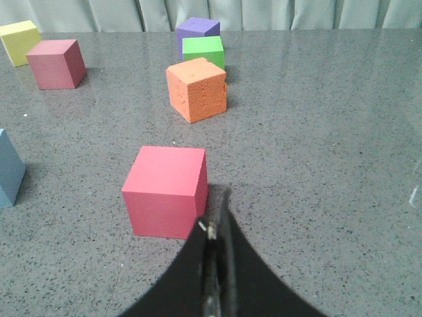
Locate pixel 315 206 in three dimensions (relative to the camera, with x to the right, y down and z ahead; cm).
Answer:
(10.5, 5.5, 32.3)

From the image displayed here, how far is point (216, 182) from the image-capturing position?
1.165 ft

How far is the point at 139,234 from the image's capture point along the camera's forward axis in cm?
30.3

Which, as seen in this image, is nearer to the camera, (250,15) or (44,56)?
(44,56)

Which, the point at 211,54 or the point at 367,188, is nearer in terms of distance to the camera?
the point at 367,188

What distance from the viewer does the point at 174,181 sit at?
273mm

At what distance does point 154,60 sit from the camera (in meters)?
0.612

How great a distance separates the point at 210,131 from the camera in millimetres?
429

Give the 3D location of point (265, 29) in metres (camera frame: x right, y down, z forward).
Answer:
(0.124, -0.267, 0.719)

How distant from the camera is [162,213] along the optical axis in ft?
0.917

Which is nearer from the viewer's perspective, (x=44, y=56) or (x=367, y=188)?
(x=367, y=188)

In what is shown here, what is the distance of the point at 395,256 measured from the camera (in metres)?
0.278

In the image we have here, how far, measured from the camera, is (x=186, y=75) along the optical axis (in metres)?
0.424

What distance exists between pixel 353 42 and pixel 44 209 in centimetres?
60.5

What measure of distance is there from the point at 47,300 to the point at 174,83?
0.945ft

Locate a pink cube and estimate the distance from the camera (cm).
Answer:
(166, 190), 26.6 cm

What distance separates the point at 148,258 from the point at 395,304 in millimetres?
199

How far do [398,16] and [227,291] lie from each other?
78.2 centimetres
